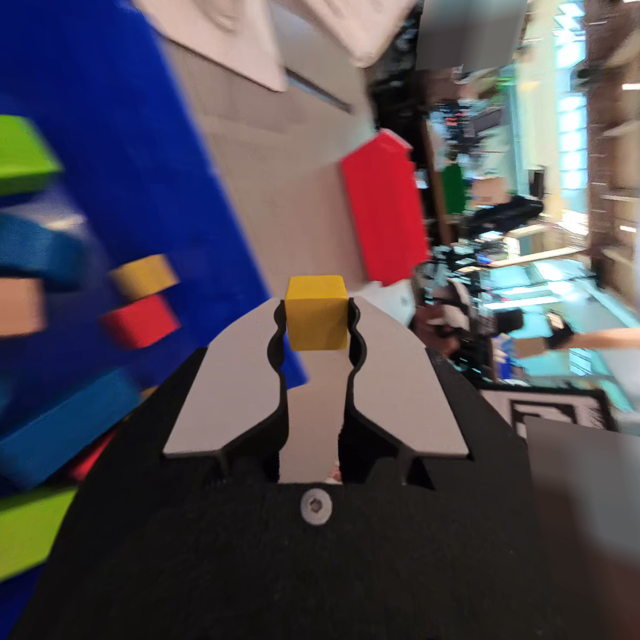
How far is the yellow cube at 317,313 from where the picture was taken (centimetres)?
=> Depth: 12.5 centimetres.
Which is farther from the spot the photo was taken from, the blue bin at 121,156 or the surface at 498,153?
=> It's the surface at 498,153.
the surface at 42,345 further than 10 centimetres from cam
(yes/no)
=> Yes
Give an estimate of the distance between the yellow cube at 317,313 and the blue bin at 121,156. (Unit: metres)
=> That's roughly 0.181 metres.
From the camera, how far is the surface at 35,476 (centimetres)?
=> It's 13.7 centimetres away.
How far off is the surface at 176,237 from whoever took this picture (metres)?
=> That's 0.197 metres.
